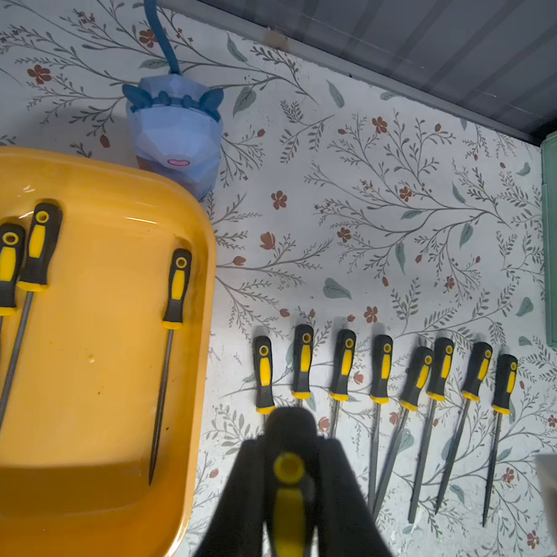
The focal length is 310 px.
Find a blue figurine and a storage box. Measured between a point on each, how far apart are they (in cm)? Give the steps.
Blue figurine: pixel (174, 135), depth: about 18.4 cm
Storage box: pixel (93, 367), depth: about 24.0 cm
Offset in the image plane: about 16.5 cm
Depth offset = 24.0 - 18.4 = 5.6 cm
Distance = sqrt(offset in the image plane^2 + depth offset^2) = sqrt(16.5^2 + 5.6^2) = 17.4 cm
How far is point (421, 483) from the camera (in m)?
0.316
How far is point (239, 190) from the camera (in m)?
0.288
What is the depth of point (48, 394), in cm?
23.0
